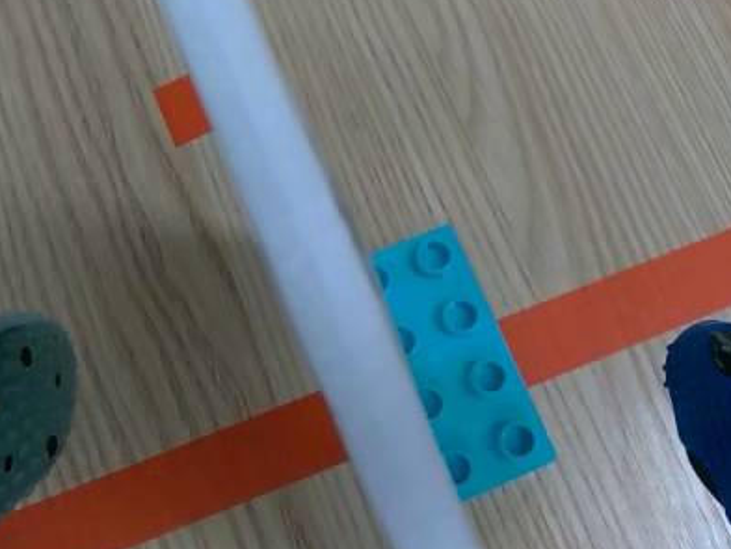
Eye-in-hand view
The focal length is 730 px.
In camera coordinates, the spot at pixel x=54, y=278 has a depth of 8.4 in.
In camera coordinates, the spot at pixel x=571, y=6 has a depth of 8.6 in.
In camera coordinates, the spot at pixel x=190, y=92 has a depth of 8.8 in.
In camera coordinates, the spot at pixel x=162, y=360 has a depth of 8.0 in.
In camera coordinates, the spot at pixel x=445, y=146 has a depth of 8.3 in.
In camera coordinates, the spot at pixel x=497, y=160 has a depth of 8.2 in.
